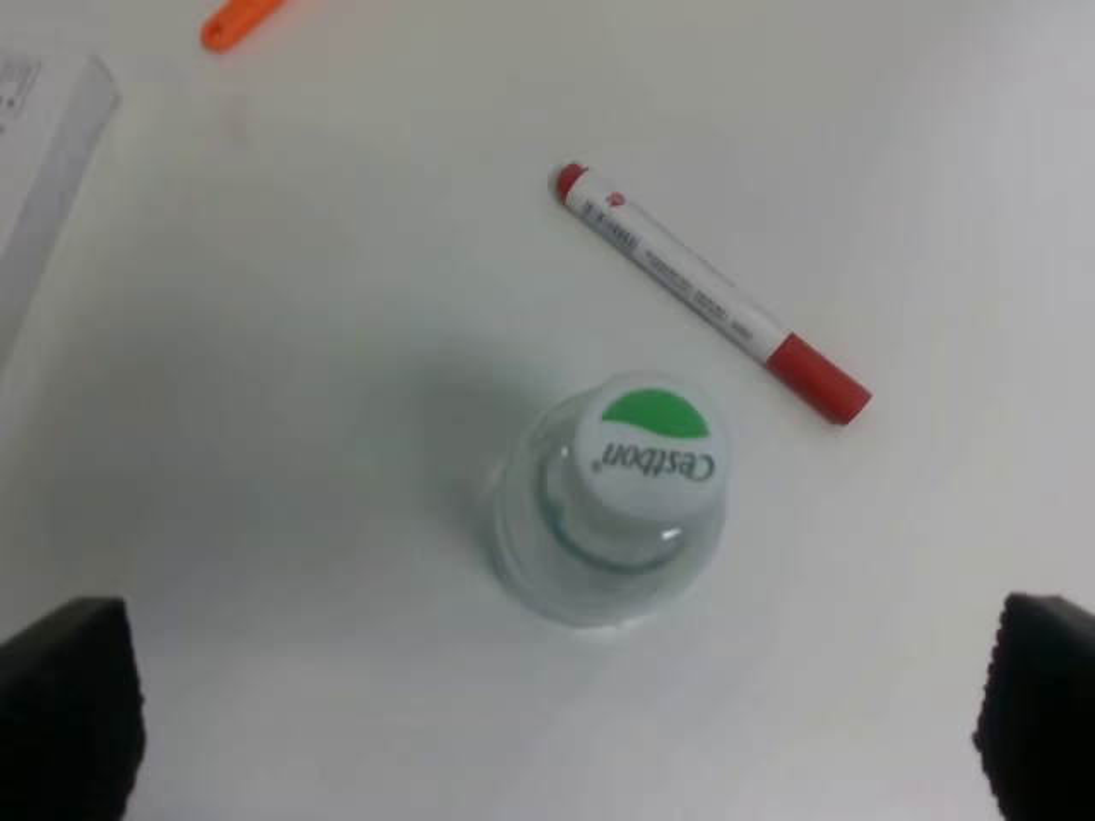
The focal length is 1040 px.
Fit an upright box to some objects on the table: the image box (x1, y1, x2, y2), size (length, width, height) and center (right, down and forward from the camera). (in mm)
clear plastic water bottle: [493, 373, 729, 628]; [45, 44, 178]; [8, 36, 288] mm

